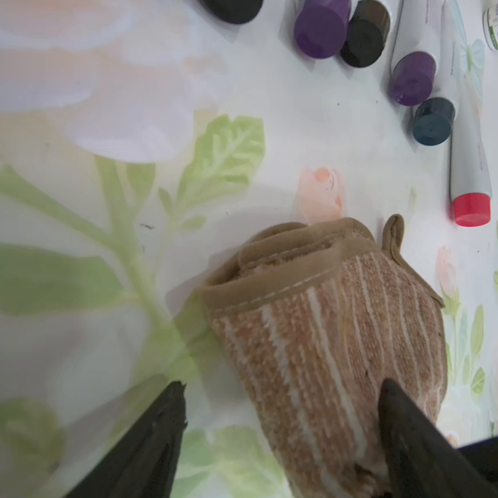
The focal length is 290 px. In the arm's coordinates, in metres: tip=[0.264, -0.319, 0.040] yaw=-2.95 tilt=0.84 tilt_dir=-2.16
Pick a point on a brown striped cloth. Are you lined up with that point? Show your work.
Brown striped cloth: at (327, 321)
Where the gripper would land if it went straight down: (288, 399)
Offset right in the picture ≈ 0.008 m
Offset up in the picture ≈ 0.025 m
Picture right, in the arm's axes = (cos(yaw), sin(yaw)) = (cos(-2.95), sin(-2.95)) = (-0.982, -0.190)
Picture up, in the arm's axes = (-sin(yaw), cos(yaw)) = (0.190, -0.982)
Move = offset right · picture right + offset up · picture up = 0.008 · (-0.982, -0.190) + 0.025 · (0.190, -0.982) = (-0.003, -0.026) m
New position = tip + move = (0.264, -0.319) + (-0.003, -0.026) = (0.261, -0.345) m
Distance to move = √((-0.003)² + (-0.026)²) = 0.026 m
Lined up (within 0.02 m)? 0.026 ≥ 0.02, so no
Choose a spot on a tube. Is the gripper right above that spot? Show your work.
Tube: at (416, 54)
Where the gripper would land if it went straight down: (288, 399)
Offset right in the picture ≈ 0.120 m
Offset up in the picture ≈ 0.171 m
Picture right, in the arm's axes = (cos(yaw), sin(yaw)) = (cos(-2.95), sin(-2.95)) = (-0.982, -0.190)
Picture up, in the arm's axes = (-sin(yaw), cos(yaw)) = (0.190, -0.982)
Move = offset right · picture right + offset up · picture up = 0.120 · (-0.982, -0.190) + 0.171 · (0.190, -0.982) = (-0.085, -0.191) m
New position = tip + move = (0.264, -0.319) + (-0.085, -0.191) = (0.179, -0.510) m
Distance to move = √((-0.085)² + (-0.191)²) = 0.209 m
Lined up (within 0.02 m)? 0.209 ≥ 0.02, so no
